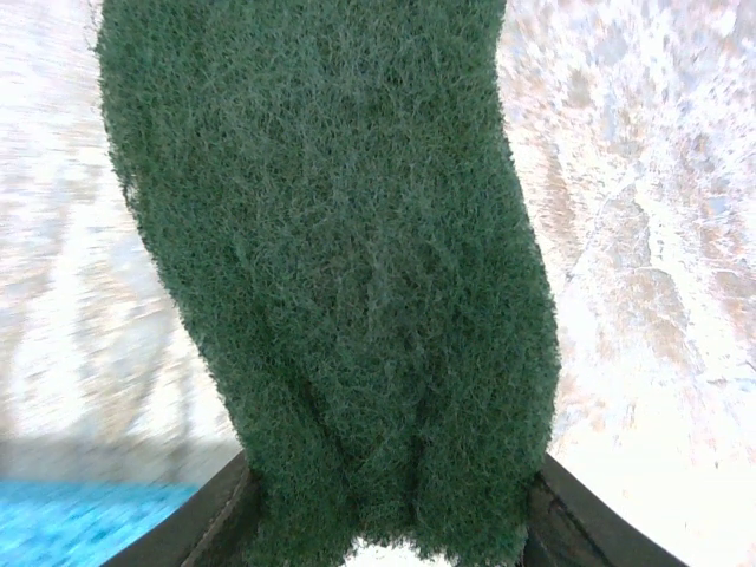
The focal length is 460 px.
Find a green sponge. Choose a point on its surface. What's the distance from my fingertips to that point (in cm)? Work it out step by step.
Where the fingertips would meet: pixel (392, 453), depth ≈ 9.5 cm
Green sponge: pixel (311, 150), depth ≈ 7.3 cm
Forward = object depth - fingertip depth = 7.3 - 9.5 = -2.2 cm
Right of the fingertips ≈ -1.3 cm
Down from the fingertips ≈ -5.6 cm
Straight-line distance = sqrt(forward^2 + right^2 + down^2) = sqrt((-2.2)^2 + (-1.3)^2 + (-5.6)^2) = 6.2 cm
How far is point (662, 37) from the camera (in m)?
0.138
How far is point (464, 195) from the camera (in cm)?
7.2
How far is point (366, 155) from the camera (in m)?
0.073
